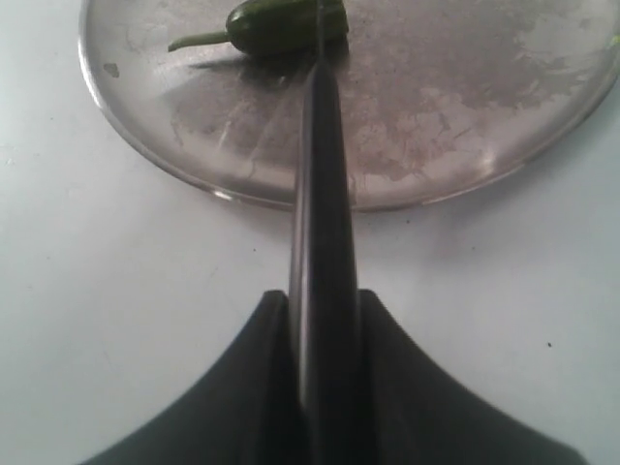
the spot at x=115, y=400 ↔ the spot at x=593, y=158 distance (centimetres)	21.1
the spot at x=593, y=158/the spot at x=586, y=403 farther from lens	spot at x=593, y=158
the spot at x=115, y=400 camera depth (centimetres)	17.7
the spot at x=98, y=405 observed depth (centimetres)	17.7
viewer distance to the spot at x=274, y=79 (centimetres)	23.9
